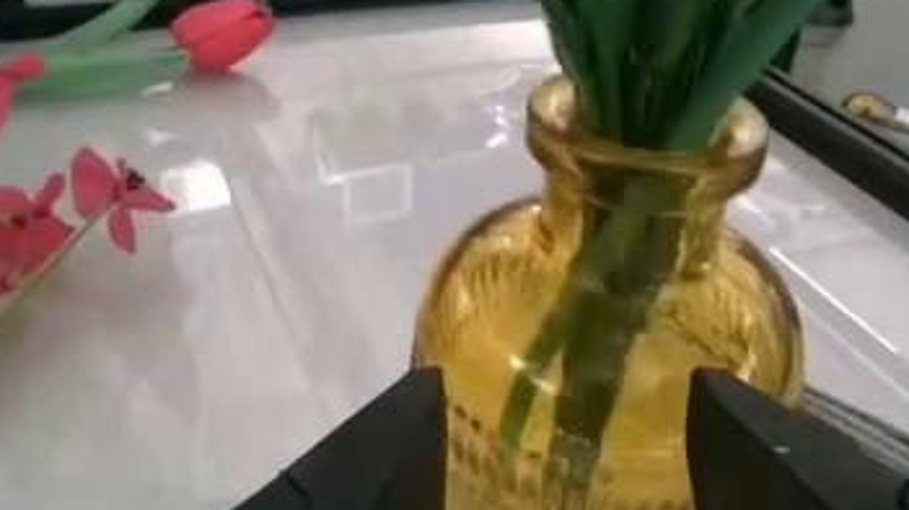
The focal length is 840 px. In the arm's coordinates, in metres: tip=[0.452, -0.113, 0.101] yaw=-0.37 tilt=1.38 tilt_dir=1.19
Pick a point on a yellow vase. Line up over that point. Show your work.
Yellow vase: at (602, 446)
Where the gripper would land: (558, 500)
Gap right in the picture: about 0.006 m
Gap up in the picture: about 0.003 m
Picture right, in the arm's axes = (cos(yaw), sin(yaw)) = (cos(-0.37), sin(-0.37)) = (0.932, -0.362)
Picture up, in the arm's axes = (-sin(yaw), cos(yaw)) = (0.362, 0.932)
Move = gap right * picture right + gap up * picture up = 0.006 * (0.932, -0.362) + 0.003 * (0.362, 0.932) = (0.007, 0.001) m
Goal = tip + move = (0.452, -0.113) + (0.007, 0.001) = (0.459, -0.112) m
Length of the move = sqrt(0.007^2 + 0.001^2) = 0.007 m
Lined up before the move (within 0.02 m)? 0.007 < 0.02, so yes
